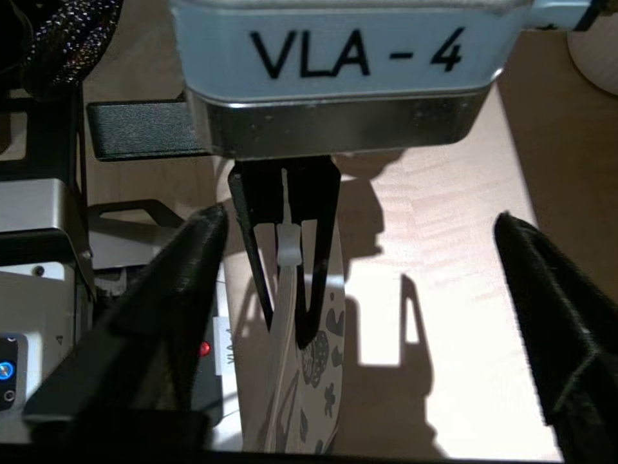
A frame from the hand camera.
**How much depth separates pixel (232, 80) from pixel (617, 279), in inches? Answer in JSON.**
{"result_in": 8.5}

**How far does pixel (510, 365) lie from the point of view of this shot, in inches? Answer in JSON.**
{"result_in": 9.9}

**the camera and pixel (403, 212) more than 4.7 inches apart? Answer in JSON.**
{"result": true}

